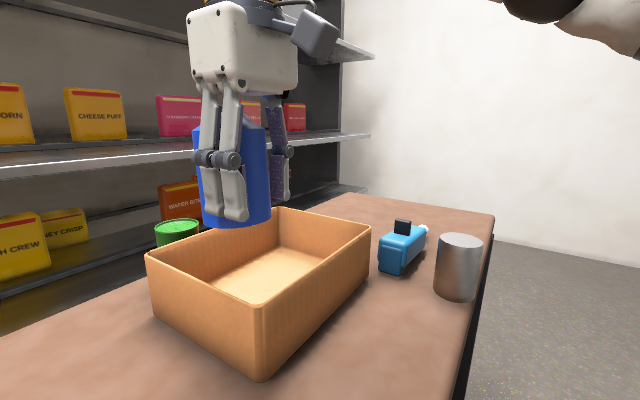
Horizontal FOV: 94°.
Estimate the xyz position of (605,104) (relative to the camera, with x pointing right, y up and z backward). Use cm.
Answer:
(204.7, 68.5, -213.1)

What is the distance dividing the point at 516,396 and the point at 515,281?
102.9 centimetres

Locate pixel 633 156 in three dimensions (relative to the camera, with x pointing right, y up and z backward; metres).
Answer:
(2.227, 0.309, -2.111)

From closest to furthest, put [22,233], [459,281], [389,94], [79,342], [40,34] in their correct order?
[79,342] < [459,281] < [22,233] < [40,34] < [389,94]

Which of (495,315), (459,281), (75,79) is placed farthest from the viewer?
(495,315)

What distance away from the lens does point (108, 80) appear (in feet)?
4.788

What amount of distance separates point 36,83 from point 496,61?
2.949 m

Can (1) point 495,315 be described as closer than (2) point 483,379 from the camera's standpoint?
No

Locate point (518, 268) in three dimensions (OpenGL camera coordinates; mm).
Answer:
(1468, -506, -2197)

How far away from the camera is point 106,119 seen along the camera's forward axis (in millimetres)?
1176

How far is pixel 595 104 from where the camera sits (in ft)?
7.083

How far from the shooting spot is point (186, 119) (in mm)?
1470

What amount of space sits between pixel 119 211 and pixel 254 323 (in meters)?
1.611

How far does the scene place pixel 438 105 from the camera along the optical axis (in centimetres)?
272.8

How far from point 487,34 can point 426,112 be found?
74.0 centimetres

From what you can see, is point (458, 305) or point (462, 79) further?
point (462, 79)

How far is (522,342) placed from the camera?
1465 millimetres

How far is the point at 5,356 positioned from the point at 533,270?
2673 mm

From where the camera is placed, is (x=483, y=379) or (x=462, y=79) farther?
(x=462, y=79)

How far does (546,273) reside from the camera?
2.130m

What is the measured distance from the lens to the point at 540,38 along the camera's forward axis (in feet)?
7.364

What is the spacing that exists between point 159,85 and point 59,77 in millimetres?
448

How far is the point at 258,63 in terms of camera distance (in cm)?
23.4
